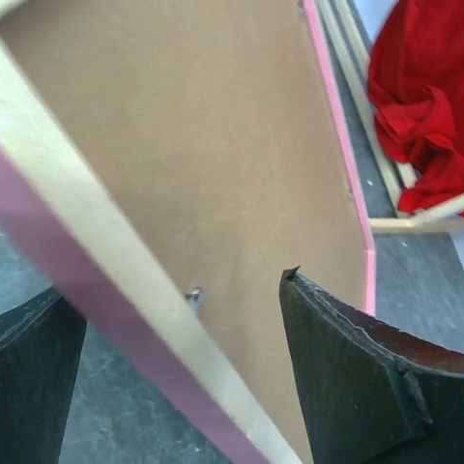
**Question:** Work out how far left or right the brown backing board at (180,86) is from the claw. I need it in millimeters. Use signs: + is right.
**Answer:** -2

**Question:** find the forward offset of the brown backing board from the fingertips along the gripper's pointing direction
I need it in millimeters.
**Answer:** 78

